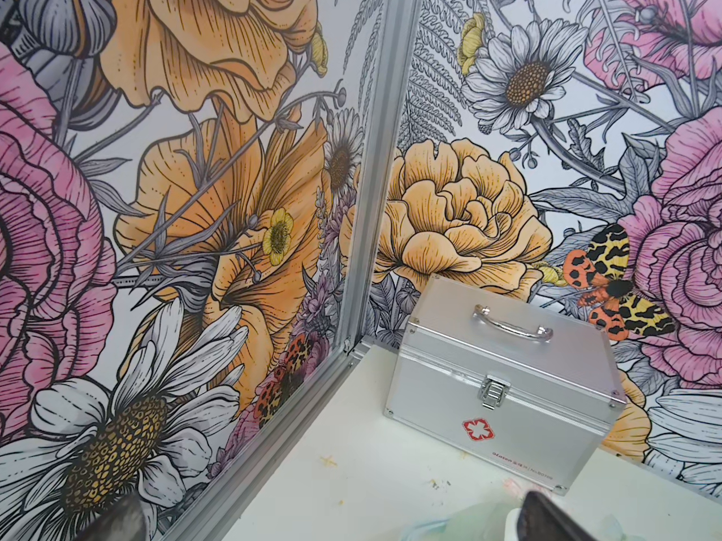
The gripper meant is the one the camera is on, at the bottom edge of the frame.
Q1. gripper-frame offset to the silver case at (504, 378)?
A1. It's 203 millimetres right, 197 millimetres down and 309 millimetres forward.

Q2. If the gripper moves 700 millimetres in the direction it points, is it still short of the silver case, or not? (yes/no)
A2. no

